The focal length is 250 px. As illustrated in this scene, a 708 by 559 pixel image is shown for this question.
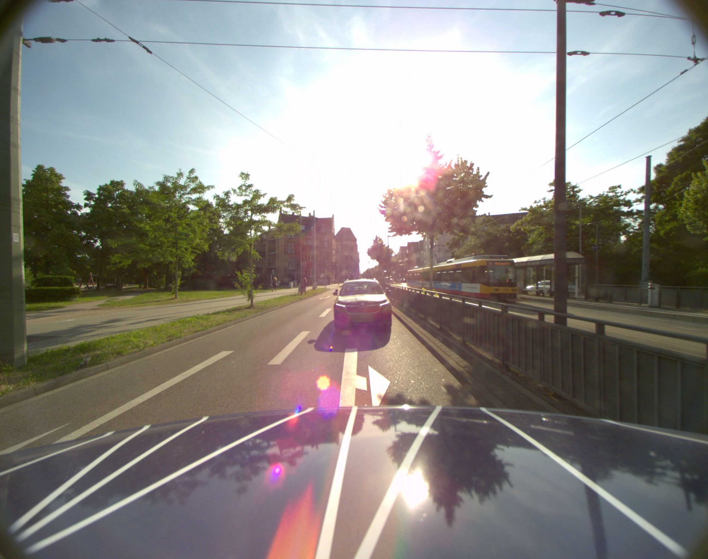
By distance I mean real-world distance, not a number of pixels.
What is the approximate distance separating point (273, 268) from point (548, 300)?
6727cm

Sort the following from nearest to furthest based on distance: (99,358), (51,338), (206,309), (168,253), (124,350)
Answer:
1. (99,358)
2. (124,350)
3. (51,338)
4. (206,309)
5. (168,253)

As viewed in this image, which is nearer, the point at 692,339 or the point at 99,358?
the point at 99,358

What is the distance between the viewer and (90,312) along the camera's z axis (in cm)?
1232

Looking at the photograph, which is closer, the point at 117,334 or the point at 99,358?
the point at 99,358

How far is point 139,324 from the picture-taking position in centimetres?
908

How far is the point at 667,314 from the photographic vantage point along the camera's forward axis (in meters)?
9.37

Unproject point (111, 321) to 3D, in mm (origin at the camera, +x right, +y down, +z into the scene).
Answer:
(-9307, 1510, 9472)

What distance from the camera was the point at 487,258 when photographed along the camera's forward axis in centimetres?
1692

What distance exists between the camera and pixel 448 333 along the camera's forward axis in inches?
228

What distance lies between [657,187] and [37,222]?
58026 millimetres

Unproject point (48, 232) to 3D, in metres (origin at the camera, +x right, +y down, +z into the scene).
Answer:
(-27.15, -4.37, 22.01)

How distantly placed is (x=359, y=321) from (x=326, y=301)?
12.2m

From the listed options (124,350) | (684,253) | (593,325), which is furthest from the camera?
(684,253)

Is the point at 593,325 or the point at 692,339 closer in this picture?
the point at 692,339

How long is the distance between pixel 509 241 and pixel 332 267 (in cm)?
3840

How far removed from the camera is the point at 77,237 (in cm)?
2287

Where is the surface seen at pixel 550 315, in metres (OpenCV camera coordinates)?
(8.78, 1.51, 11.21)

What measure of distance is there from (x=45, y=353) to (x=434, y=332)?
9.26m

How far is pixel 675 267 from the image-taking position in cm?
2068

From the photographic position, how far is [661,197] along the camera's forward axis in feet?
81.4

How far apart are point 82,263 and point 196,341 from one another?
2699 cm

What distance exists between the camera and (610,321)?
9615mm
